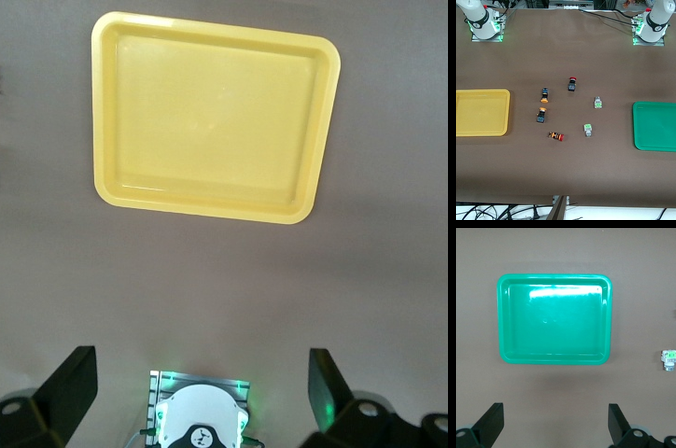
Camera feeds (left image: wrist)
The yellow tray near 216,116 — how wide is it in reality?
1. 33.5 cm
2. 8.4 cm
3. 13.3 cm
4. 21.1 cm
1.
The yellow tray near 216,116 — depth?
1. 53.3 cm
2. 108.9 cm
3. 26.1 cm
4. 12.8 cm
1.
